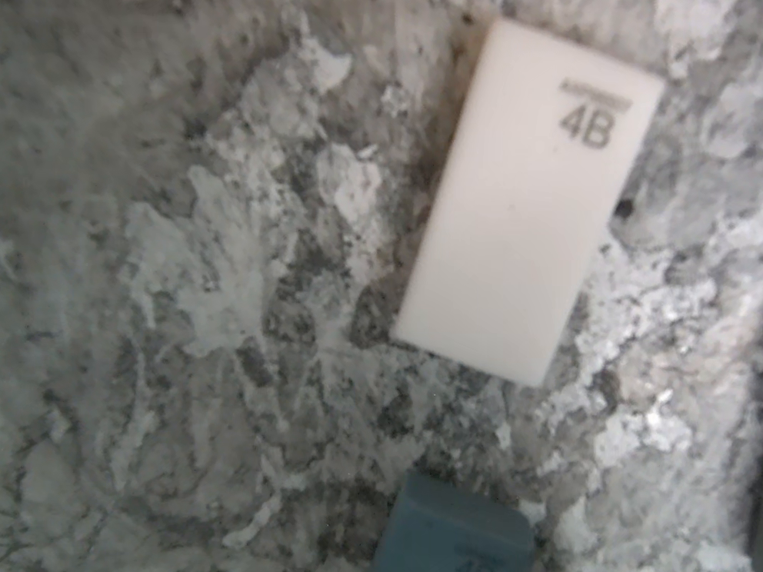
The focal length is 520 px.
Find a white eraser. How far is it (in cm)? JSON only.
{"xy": [555, 115], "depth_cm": 6.8}
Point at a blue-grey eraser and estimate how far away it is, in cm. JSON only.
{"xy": [453, 557], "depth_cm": 8.9}
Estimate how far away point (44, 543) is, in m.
0.106
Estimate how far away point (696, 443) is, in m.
0.091
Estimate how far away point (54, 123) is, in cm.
8.2
